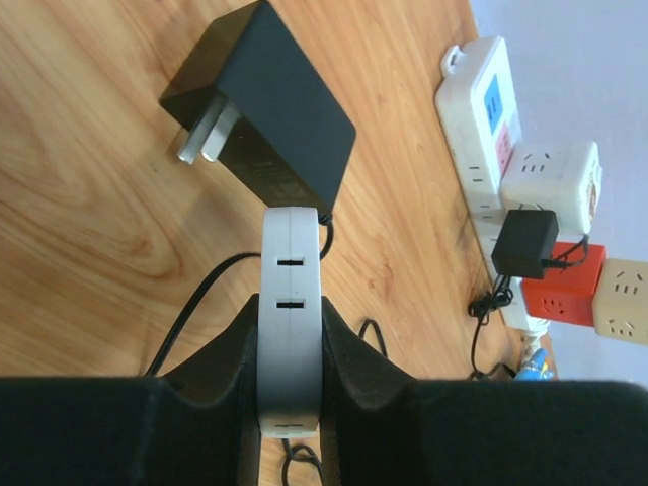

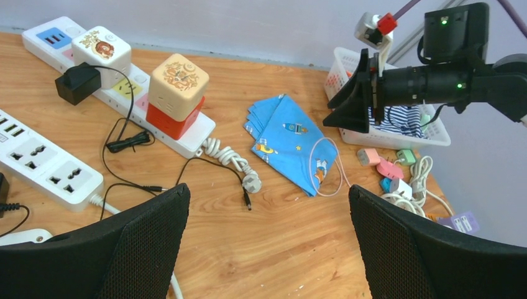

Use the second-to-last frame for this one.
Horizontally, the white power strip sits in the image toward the right.
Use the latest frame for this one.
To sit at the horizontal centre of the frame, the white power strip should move right.
